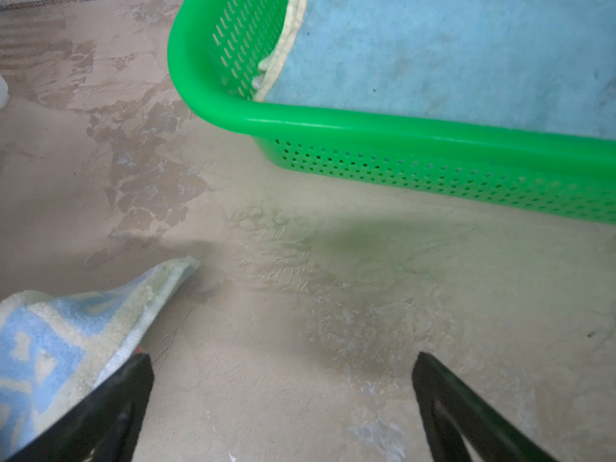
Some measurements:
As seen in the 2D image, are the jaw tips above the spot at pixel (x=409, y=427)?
Yes.
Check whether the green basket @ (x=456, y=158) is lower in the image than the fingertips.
No.
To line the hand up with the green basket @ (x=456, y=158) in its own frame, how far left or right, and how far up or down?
Go 7.0 cm to the right and 6.0 cm up.
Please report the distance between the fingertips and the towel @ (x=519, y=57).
I'd put it at 22.5 cm.
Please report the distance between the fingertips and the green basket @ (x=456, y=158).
I'd put it at 10.2 cm.
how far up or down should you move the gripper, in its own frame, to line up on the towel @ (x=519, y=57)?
For the arm to point straight at the towel @ (x=519, y=57), its up/down shift in the tool frame is 9.7 cm up.
